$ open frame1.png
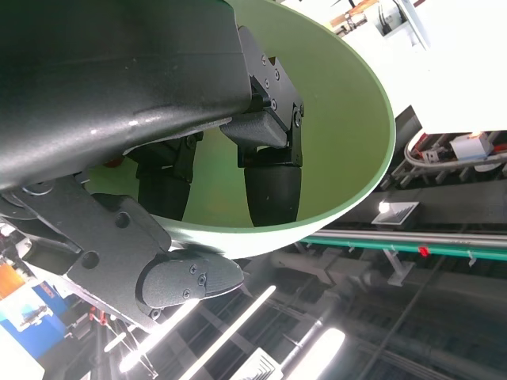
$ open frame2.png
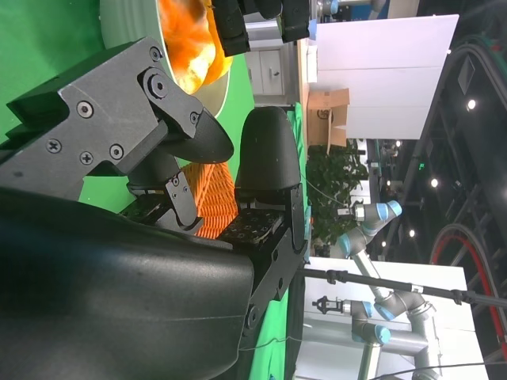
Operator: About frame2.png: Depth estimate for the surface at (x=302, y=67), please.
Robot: Roughly 2.00 metres.
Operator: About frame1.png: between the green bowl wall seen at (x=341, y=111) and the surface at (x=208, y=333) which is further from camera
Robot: The surface at (x=208, y=333).
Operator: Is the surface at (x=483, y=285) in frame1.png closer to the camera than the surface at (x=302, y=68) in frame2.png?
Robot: No.
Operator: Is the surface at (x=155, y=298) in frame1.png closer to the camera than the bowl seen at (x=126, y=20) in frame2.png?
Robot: Yes.
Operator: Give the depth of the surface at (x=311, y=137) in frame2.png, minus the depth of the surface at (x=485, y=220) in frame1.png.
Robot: -0.89 metres.
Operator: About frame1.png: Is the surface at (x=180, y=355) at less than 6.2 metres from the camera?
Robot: Yes.
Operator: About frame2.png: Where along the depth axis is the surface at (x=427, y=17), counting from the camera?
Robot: Roughly 2.01 metres.
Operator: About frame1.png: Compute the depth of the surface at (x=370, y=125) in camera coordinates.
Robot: Roughly 0.19 metres.
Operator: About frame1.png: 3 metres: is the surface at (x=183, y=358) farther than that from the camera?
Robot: Yes.
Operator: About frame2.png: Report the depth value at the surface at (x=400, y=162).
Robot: Roughly 5.46 metres.
